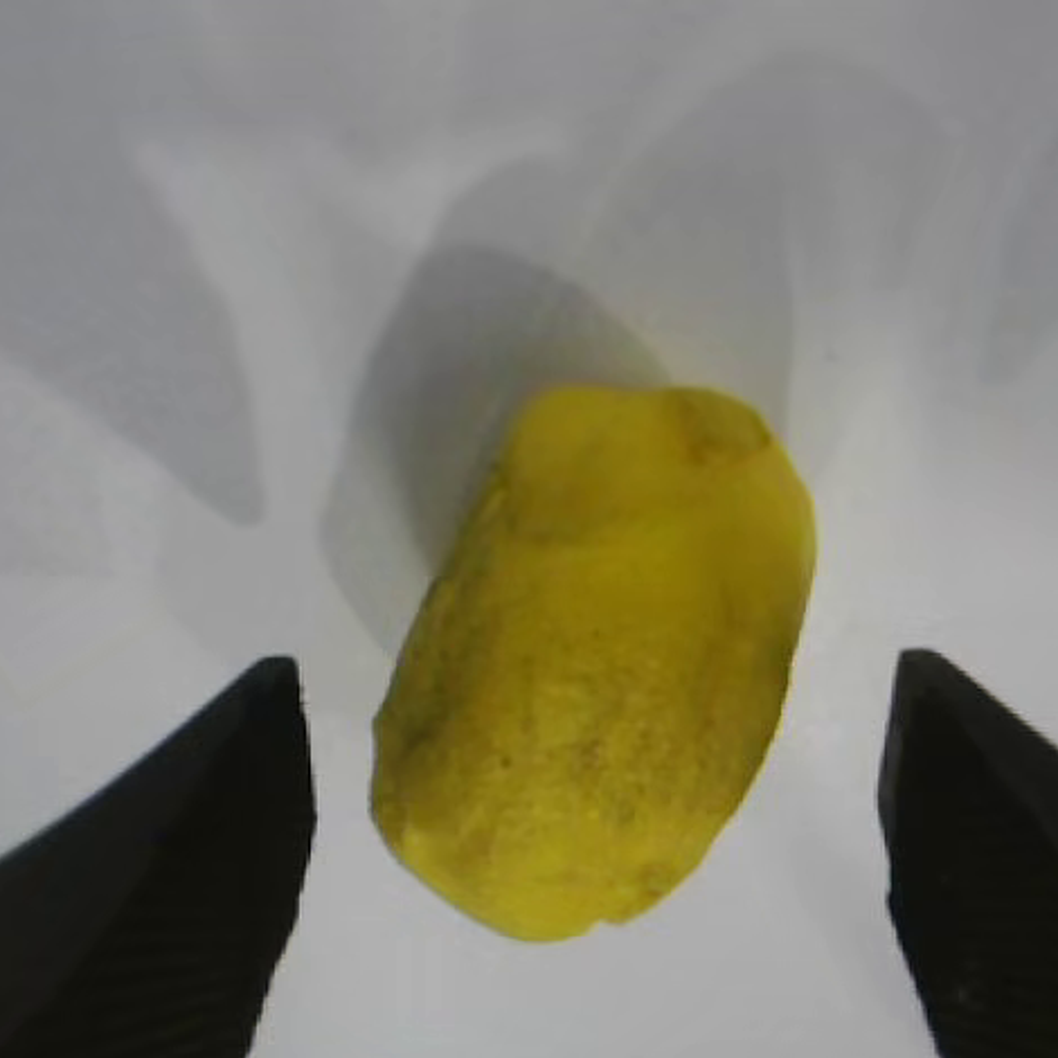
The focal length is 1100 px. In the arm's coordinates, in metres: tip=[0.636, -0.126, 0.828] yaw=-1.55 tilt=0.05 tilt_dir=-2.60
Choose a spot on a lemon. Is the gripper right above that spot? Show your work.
Lemon: pixel (597, 658)
Going straight down, the gripper lands at: (592, 730)
Offset right in the picture ~ 0.000 m
Offset up in the picture ~ 0.010 m
Picture right, in the arm's axes = (cos(yaw), sin(yaw)) = (cos(-1.55), sin(-1.55)) = (0.021, -1.000)
Picture up, in the arm's axes = (-sin(yaw), cos(yaw)) = (1.000, 0.021)
Move = offset right * picture right + offset up * picture up = 0.000 * (0.021, -1.000) + 0.010 * (1.000, 0.021) = (0.010, 0.000) m
New position = tip + move = (0.636, -0.126) + (0.010, 0.000) = (0.646, -0.126) m
Length of the move = sqrt(0.010**2 + 0.000**2) = 0.010 m
Lined up (within 0.02 m)? 0.010 < 0.02, so yes
